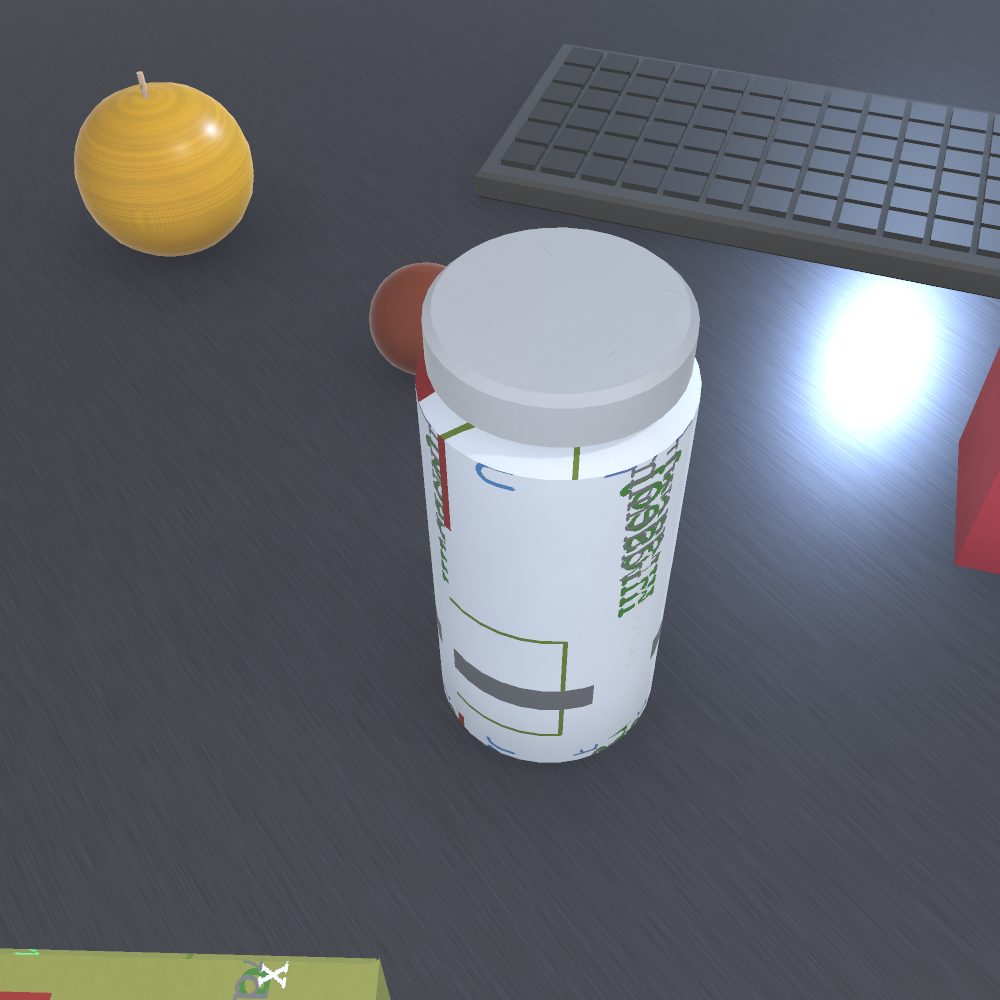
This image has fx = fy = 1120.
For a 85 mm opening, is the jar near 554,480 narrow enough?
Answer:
Yes
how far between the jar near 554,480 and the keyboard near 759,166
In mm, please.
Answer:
It's about 332 mm.
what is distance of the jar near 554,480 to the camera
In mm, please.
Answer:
Depth: 230 mm.
